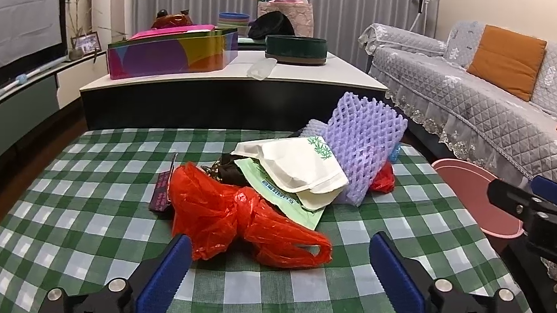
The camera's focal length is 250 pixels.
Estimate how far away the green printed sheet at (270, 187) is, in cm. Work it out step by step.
Real size ≈ 10.1 cm
Edges: (234, 162), (319, 221)
Size in the image = √((319 - 234)² + (221 - 162)²) = 103 px
Distance from the camera = focal length · real size / size in the image = 250 · 10.1 / 103 = 24.5 cm
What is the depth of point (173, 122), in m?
0.414
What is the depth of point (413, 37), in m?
1.517
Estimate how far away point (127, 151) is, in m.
0.364
